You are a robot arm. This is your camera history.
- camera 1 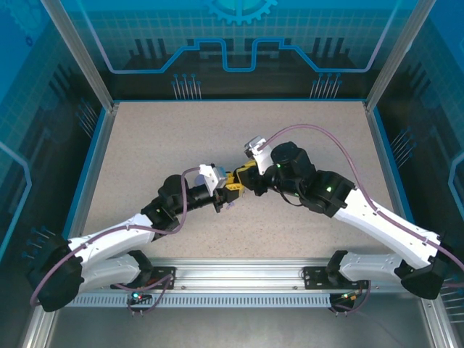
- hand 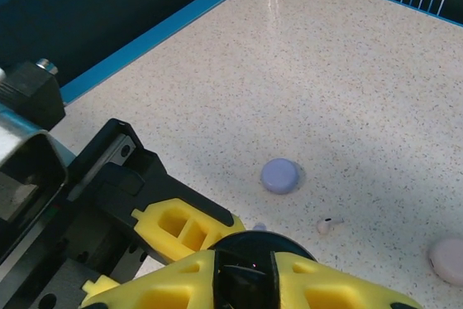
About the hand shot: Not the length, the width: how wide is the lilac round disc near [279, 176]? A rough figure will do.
0.05 m.
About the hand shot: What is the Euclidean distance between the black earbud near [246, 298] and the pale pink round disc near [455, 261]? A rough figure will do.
0.34 m.
